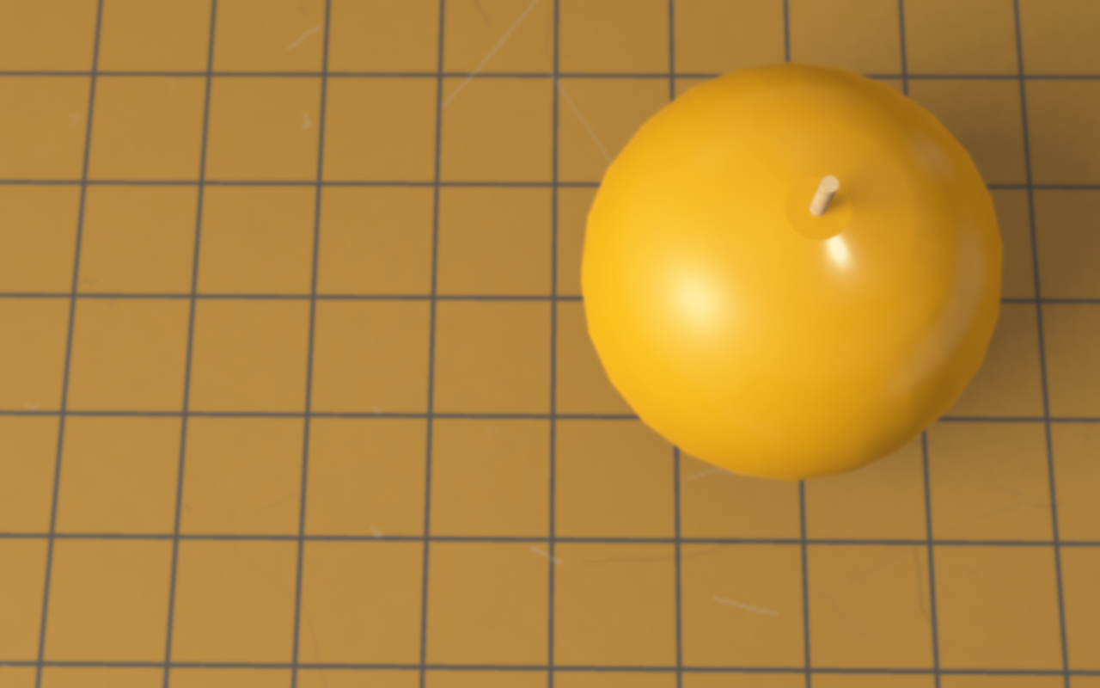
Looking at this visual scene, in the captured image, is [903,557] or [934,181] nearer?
[934,181]

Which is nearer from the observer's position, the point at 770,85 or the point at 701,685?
the point at 770,85

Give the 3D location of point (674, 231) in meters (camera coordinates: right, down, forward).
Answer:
(0.019, -0.017, 0.229)

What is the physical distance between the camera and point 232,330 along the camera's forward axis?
287mm

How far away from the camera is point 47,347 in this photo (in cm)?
28.6

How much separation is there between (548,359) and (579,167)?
3.9 cm

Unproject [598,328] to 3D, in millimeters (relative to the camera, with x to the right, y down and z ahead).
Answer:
(8, -3, 246)

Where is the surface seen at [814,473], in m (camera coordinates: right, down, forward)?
(0.043, 0.021, 0.245)

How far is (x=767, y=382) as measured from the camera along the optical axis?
0.226 metres

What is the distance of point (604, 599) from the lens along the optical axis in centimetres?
27.3

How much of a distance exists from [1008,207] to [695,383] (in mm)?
95

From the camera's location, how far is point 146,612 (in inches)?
10.77

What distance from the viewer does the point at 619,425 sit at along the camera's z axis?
0.281 metres

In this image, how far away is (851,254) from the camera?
22.3 cm

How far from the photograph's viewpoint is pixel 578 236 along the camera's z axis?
291 millimetres

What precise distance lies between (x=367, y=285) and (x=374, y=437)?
3.0 centimetres

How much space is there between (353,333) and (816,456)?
95 mm

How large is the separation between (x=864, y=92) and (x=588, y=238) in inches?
1.97

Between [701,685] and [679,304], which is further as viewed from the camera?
[701,685]

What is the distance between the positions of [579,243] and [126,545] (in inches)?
4.00

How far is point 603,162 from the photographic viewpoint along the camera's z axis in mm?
294
